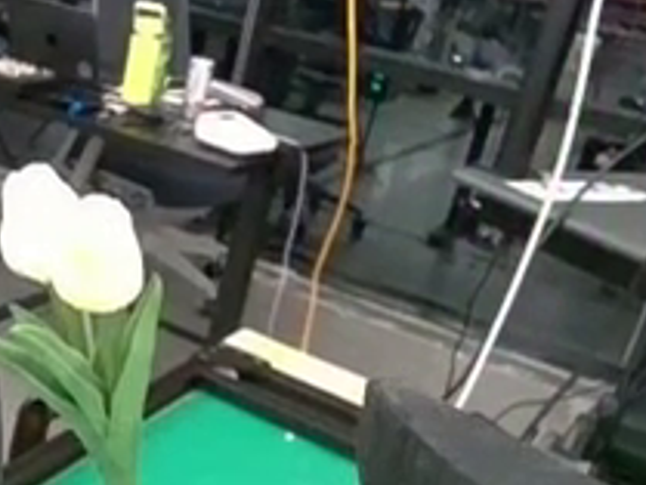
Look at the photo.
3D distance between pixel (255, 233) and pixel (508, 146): 1.10 m
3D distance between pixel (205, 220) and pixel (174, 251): 0.21 m
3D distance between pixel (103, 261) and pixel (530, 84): 1.25 m
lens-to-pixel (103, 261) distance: 0.35 m
